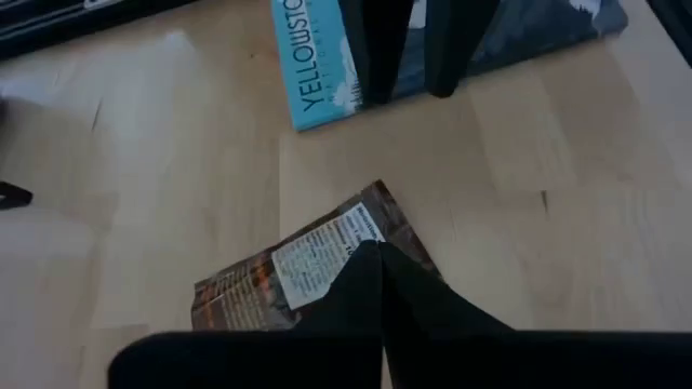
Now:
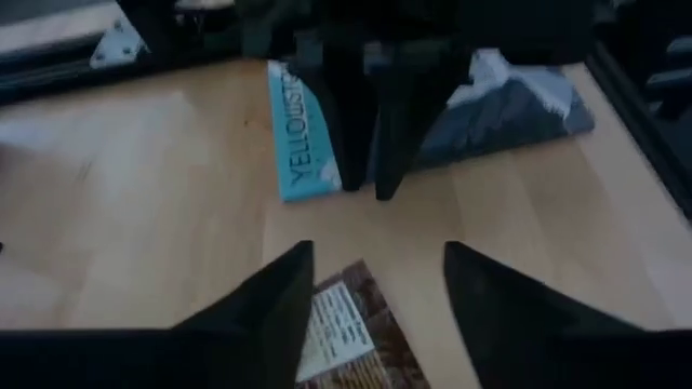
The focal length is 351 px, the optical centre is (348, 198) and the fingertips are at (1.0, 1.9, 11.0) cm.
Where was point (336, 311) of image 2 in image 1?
[357, 231]
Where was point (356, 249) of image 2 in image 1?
[374, 171]
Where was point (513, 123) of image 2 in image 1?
[535, 28]
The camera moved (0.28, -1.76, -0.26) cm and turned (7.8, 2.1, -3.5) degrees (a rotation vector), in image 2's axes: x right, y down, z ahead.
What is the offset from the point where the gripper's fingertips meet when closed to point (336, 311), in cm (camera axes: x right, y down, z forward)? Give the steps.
Same point in image 1: (357, 231)
Lens distortion: small
Corrected for the turn = (357, 231) rotated by (-7.8, -2.1, 3.5) degrees = (341, 280)
Shift in y = 280 - 311 = -31 px
Pixels from centre = 280 - 198 = 82 px
Depth = (focal length * move down - pixels from centre * move ahead) / shift = (351 * (-1.76) - 82 * (-0.26)) / (-31) = (-617.76 - (-21.32)) / (-31) = -596.44 / (-31) = 19.2 cm
Right of the camera = (x - centre x) * depth / focal length = (336 - 348) * 19.2 / 351 = -0.7 cm
Down from the camera = (y - centre y) * depth / focal length = (311 - 198) * 19.2 / 351 = 6.2 cm
From the fingertips = (right, down, depth) - fingertips = (-0.7, 6.2, 19.2) - (1.0, 1.9, 11.0) = (-1.7, 4.3, 8.2) cm
Would the fingertips close on that exact spot? no
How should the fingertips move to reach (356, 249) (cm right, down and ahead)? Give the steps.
Same point in image 1: (374, 171)
Lens distortion: small
Corrected for the turn = (374, 171) rotated by (-7.8, -2.1, 3.5) degrees = (361, 220)
Shift in y = 220 - 249 = -29 px
Pixels from centre = 220 - 198 = 22 px
Depth = (focal length * move down - pixels from centre * move ahead) / shift = (351 * (-1.76) - 22 * (-0.26)) / (-29) = (-617.76 - (-5.72)) / (-29) = -612.04 / (-29) = 21.1 cm
Right of the camera = (x - centre x) * depth / focal length = (356 - 348) * 21.1 / 351 = 0.5 cm
Down from the camera = (y - centre y) * depth / focal length = (249 - 198) * 21.1 / 351 = 3.1 cm
From the fingertips = (right, down, depth) - fingertips = (0.5, 3.1, 21.1) - (1.0, 1.9, 11.0) = (-0.5, 1.2, 10.1) cm
Would the fingertips close on that exact spot? no
